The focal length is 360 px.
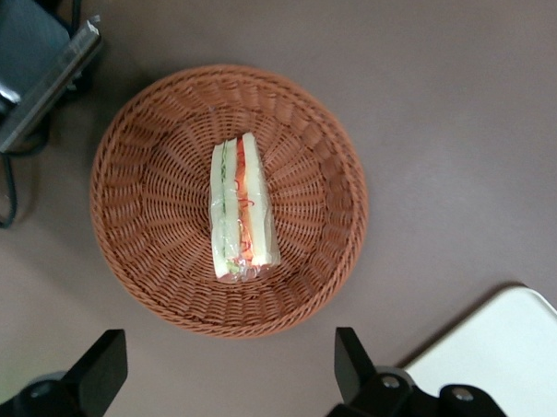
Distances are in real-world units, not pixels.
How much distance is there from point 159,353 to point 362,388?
445mm

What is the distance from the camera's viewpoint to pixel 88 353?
12.2 centimetres

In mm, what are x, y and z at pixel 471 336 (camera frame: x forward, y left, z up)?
(448, -245, -163)

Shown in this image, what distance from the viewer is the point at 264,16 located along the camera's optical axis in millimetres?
385

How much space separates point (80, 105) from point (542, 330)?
0.624 m

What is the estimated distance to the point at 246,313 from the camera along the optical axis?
0.416 meters

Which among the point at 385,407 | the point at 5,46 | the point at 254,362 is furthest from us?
the point at 254,362

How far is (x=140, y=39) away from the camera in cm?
39.7

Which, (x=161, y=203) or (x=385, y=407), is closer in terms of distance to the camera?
(x=385, y=407)

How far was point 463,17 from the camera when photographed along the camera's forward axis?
14.74 inches

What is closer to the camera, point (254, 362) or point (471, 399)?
point (471, 399)

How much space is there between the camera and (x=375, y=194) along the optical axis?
0.418m

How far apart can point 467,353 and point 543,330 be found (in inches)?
3.77

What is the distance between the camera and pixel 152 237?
435mm

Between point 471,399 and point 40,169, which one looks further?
point 40,169

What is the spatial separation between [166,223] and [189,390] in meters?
0.247

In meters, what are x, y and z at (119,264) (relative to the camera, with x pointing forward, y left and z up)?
(0.398, 0.178, -0.063)

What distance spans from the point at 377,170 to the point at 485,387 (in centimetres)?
32.4

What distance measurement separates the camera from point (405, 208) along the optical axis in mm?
420

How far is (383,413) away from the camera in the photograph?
8.7 cm

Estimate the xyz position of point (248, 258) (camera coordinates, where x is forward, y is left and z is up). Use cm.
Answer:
(30.7, 2.6, -4.3)

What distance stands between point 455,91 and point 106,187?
39.2 cm

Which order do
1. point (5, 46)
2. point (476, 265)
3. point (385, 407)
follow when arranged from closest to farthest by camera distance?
point (385, 407) → point (5, 46) → point (476, 265)
